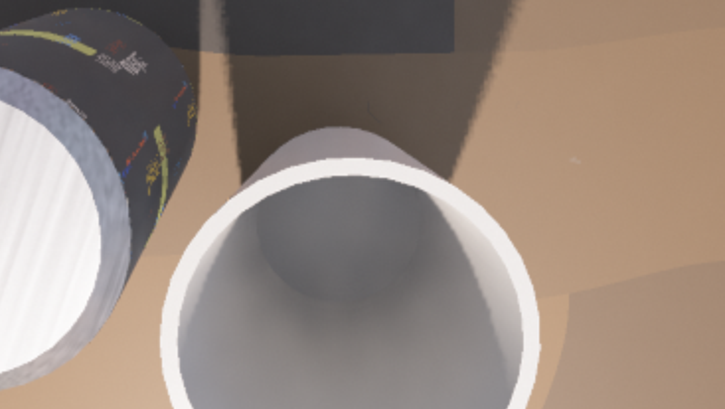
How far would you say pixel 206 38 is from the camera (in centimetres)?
32.8

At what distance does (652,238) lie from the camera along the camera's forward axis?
0.34 metres

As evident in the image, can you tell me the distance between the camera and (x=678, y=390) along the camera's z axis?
35.2 cm

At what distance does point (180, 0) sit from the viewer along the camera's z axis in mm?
326

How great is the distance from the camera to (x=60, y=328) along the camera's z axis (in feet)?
0.67

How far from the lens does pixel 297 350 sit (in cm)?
30.4

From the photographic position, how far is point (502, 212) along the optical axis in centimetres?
34.0

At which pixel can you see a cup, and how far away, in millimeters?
(348, 332), 320 millimeters

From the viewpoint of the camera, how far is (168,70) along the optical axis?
0.988ft
